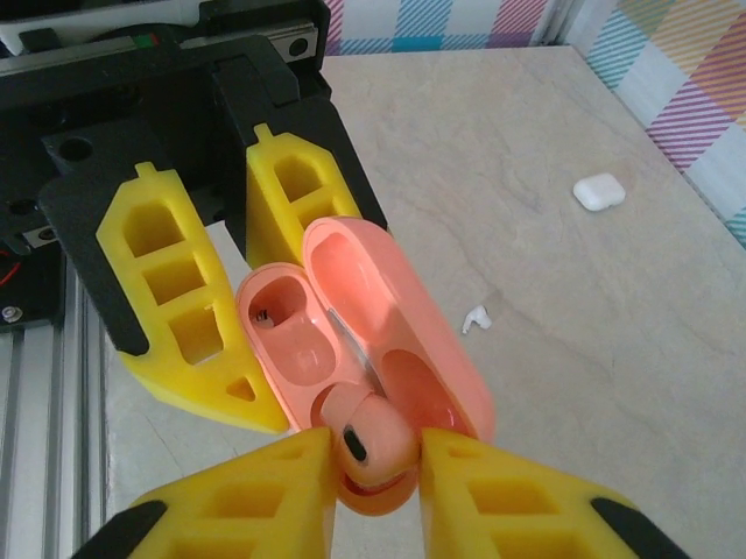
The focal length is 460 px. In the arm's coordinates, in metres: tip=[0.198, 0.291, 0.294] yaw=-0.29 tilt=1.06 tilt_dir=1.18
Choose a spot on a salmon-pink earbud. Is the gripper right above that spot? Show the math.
Salmon-pink earbud: pixel (375, 437)
Going straight down, the gripper lands at: (374, 453)
Gap right in the picture ≈ -0.002 m
Gap up in the picture ≈ 0.000 m
Picture right, in the arm's axes = (cos(yaw), sin(yaw)) = (cos(-0.29), sin(-0.29)) = (0.958, -0.286)
Picture up, in the arm's axes = (-sin(yaw), cos(yaw)) = (0.286, 0.958)
Move = gap right · picture right + gap up · picture up = -0.002 · (0.958, -0.286) + 0.000 · (0.286, 0.958) = (-0.002, 0.001) m
New position = tip + move = (0.198, 0.291) + (-0.002, 0.001) = (0.196, 0.292) m
Distance to move = √((-0.002)² + 0.001²) = 0.002 m
Lined up (within 0.02 m)? 0.002 < 0.02, so yes
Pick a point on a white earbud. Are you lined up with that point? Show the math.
White earbud: pixel (474, 318)
Going straight down, the gripper lands at: (374, 453)
Gap right in the picture ≈ 0.145 m
Gap up in the picture ≈ 0.192 m
Picture right, in the arm's axes = (cos(yaw), sin(yaw)) = (cos(-0.29), sin(-0.29)) = (0.958, -0.286)
Picture up, in the arm's axes = (-sin(yaw), cos(yaw)) = (0.286, 0.958)
Move = gap right · picture right + gap up · picture up = 0.145 · (0.958, -0.286) + 0.192 · (0.286, 0.958) = (0.194, 0.142) m
New position = tip + move = (0.198, 0.291) + (0.194, 0.142) = (0.392, 0.433) m
Distance to move = √(0.194² + 0.142²) = 0.240 m
Lined up (within 0.02 m)? 0.240 ≥ 0.02, so no
